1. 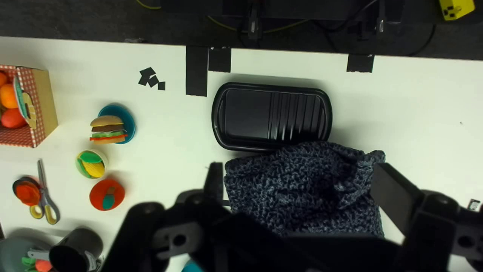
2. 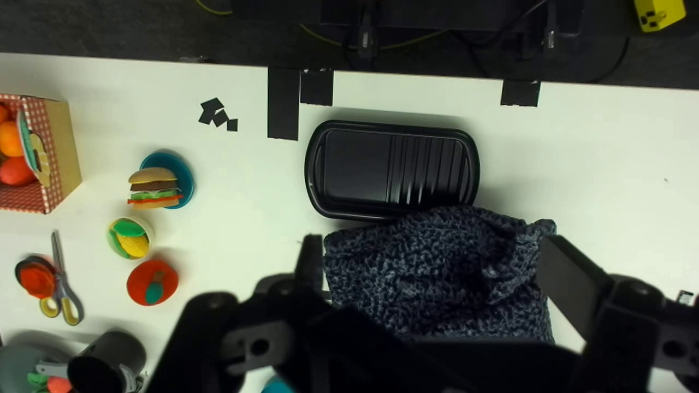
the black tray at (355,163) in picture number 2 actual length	263 mm
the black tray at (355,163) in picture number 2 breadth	145 mm
